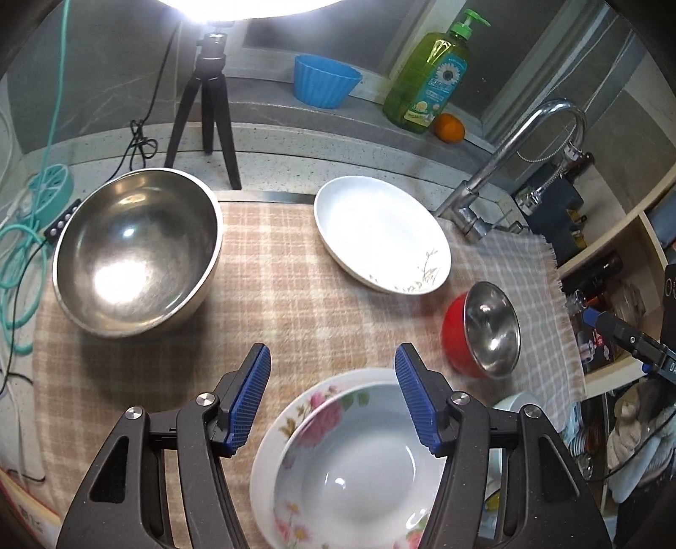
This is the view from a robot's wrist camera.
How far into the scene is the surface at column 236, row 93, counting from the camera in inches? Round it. Roughly 12 in.
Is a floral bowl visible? Yes.
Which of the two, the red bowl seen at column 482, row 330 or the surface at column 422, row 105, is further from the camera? The surface at column 422, row 105.
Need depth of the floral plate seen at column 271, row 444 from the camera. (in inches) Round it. Roughly 6 in.
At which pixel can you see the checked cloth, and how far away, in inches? column 287, row 296, 9 in
